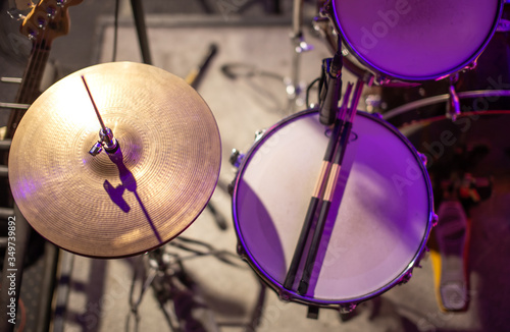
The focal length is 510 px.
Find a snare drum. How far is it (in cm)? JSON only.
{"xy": [353, 220], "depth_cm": 90.9}
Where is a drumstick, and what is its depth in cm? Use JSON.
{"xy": [328, 191], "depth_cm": 89.8}
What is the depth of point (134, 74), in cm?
89.3
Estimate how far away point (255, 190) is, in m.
0.932
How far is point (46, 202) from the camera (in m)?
0.815
